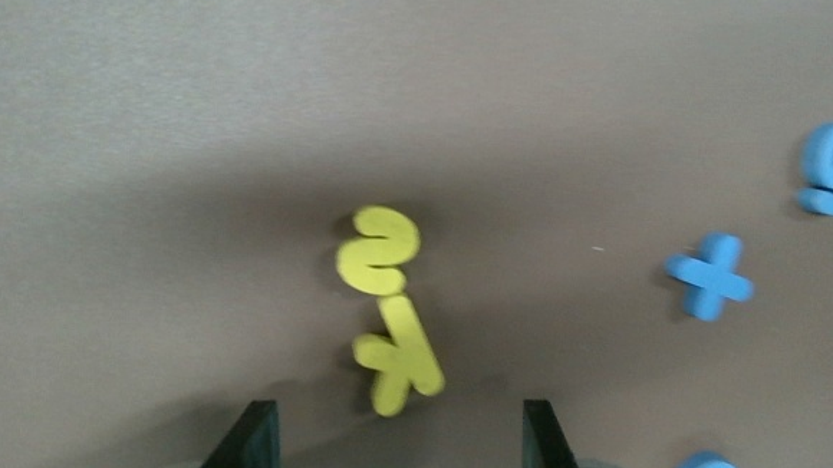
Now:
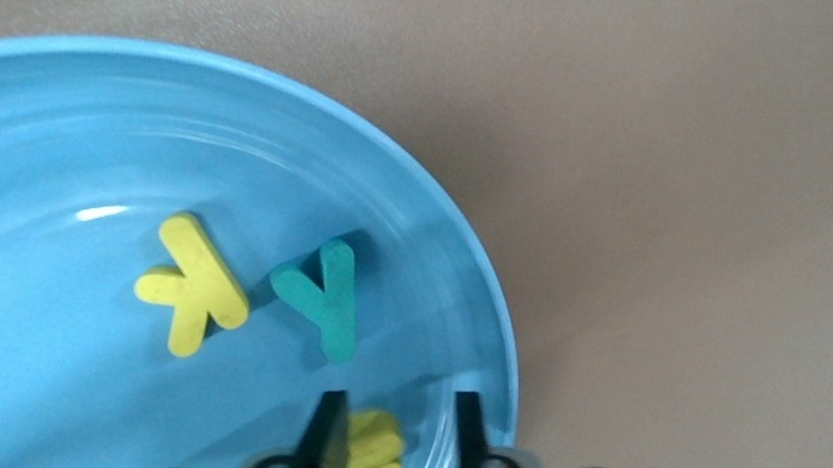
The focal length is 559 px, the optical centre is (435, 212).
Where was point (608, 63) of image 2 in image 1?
out of view
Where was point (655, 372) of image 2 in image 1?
out of view
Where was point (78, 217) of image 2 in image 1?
out of view
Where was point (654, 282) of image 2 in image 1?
out of view
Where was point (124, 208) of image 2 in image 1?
out of view
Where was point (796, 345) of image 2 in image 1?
out of view
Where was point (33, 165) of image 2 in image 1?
out of view
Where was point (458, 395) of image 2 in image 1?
on the gripper
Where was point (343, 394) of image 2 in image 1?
on the gripper
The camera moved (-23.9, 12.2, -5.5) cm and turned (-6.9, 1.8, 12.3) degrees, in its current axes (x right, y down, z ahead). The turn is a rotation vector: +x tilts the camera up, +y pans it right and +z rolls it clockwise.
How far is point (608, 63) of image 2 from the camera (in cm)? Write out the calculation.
In image 1: out of view, so can't triangulate
Estimated depth ~ 18.3 cm
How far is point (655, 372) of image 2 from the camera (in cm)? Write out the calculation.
In image 1: out of view, so can't triangulate
Estimated depth ~ 21.4 cm
